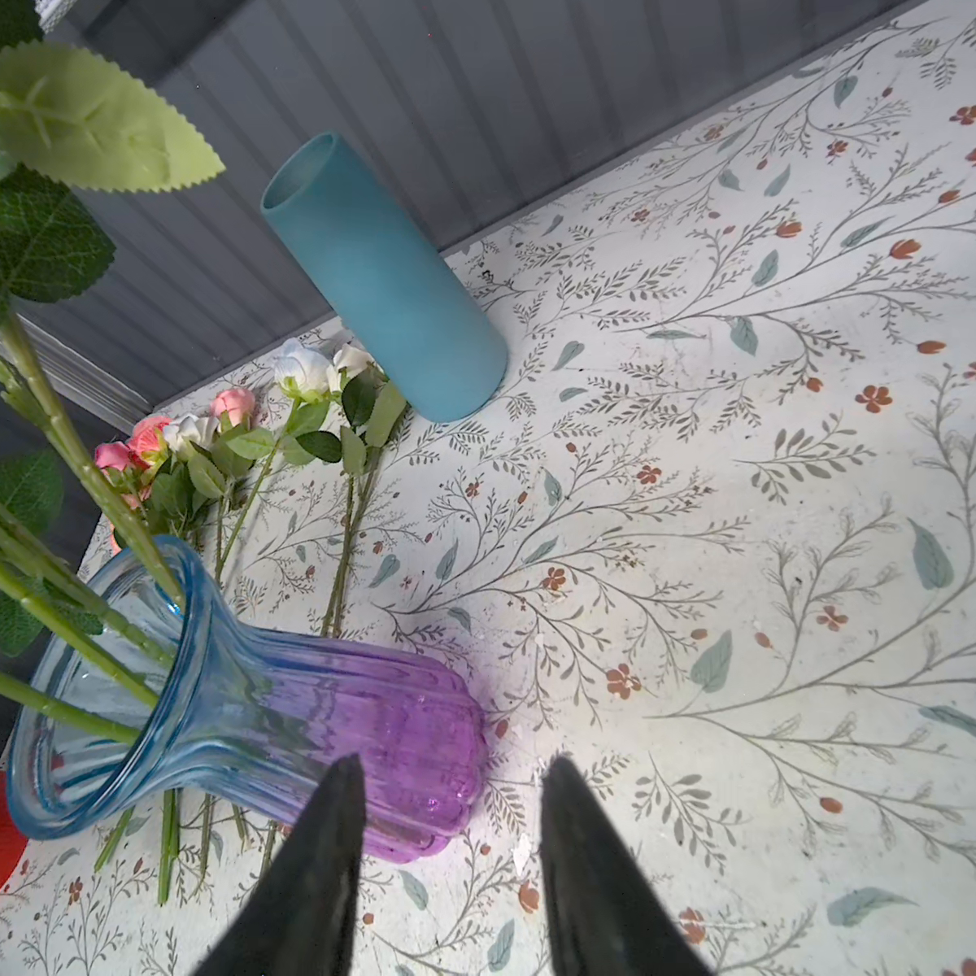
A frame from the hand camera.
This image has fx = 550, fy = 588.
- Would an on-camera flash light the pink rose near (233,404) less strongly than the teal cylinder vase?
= yes
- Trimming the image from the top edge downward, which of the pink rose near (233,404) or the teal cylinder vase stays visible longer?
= the pink rose
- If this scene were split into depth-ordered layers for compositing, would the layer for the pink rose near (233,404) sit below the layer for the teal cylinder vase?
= yes
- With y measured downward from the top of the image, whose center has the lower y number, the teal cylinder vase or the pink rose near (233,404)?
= the teal cylinder vase
